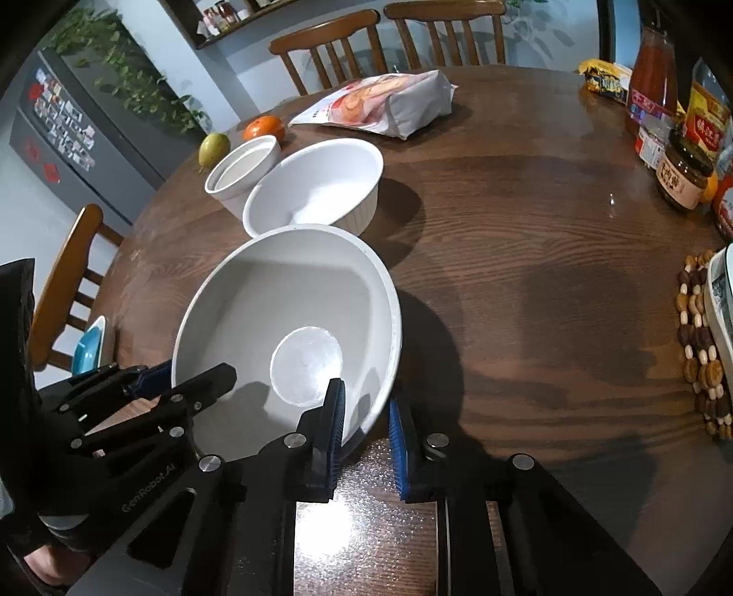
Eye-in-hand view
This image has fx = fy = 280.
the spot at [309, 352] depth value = 182 millimeters
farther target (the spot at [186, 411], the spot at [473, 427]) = the spot at [473, 427]
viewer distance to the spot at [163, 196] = 457 millimeters
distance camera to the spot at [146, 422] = 92 millimeters
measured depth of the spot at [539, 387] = 132 millimeters
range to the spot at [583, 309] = 139 millimeters
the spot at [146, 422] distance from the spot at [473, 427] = 162 millimeters
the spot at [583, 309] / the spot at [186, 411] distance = 229 millimeters
